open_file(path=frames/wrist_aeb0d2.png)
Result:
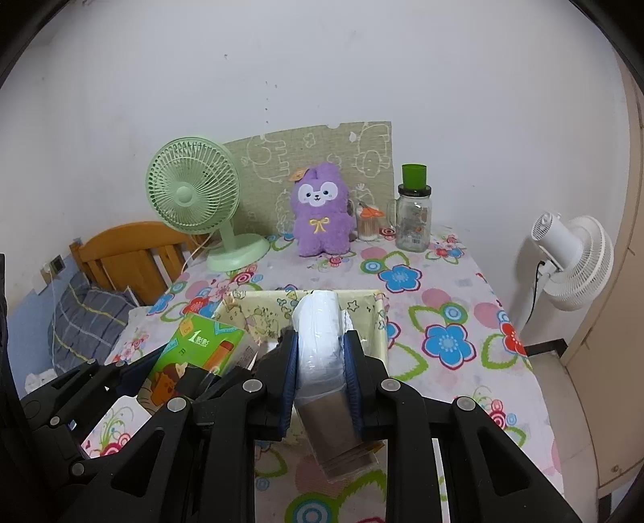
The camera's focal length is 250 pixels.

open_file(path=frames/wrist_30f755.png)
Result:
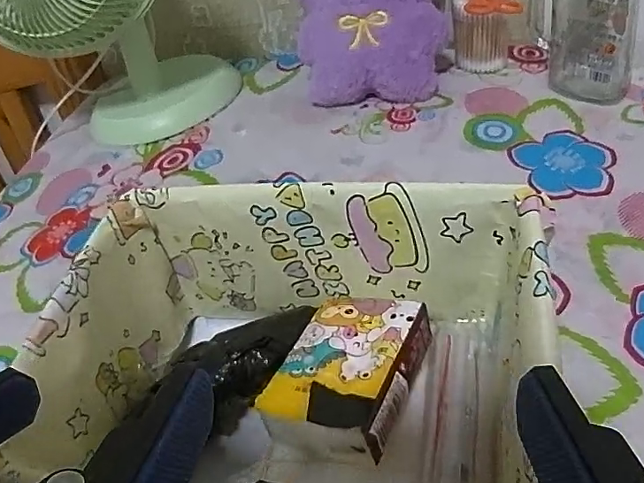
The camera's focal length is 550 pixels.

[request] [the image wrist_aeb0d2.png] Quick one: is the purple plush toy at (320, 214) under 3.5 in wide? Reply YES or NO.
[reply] NO.
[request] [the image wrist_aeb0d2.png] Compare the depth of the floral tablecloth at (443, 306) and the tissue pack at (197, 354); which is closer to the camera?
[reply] The tissue pack.
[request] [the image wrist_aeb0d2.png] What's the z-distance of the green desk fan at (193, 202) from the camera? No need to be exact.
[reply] Around 17 in.
